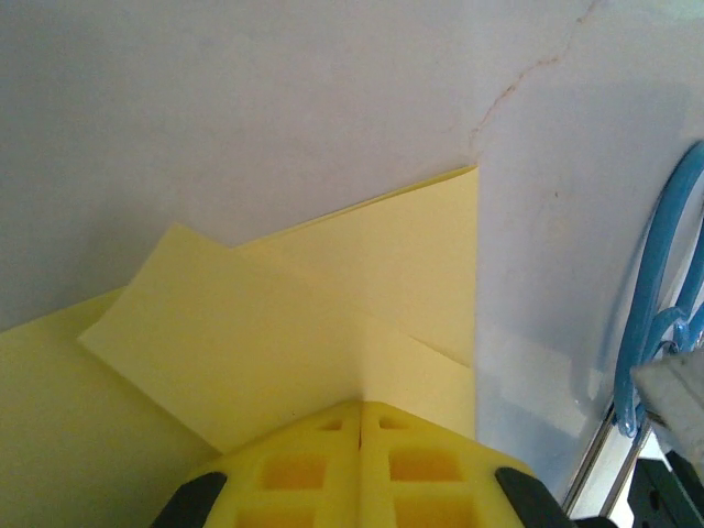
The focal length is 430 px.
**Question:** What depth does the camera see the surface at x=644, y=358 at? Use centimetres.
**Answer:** Looks like 21.2cm.

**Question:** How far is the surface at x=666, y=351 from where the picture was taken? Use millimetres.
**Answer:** Looks like 247mm.

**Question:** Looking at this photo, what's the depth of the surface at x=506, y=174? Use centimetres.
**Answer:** I'd estimate 10.7cm.

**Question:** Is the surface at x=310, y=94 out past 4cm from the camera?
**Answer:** Yep.

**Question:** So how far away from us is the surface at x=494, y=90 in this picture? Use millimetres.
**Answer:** That's 94mm.

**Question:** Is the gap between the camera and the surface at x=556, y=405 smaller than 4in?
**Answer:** Nope.

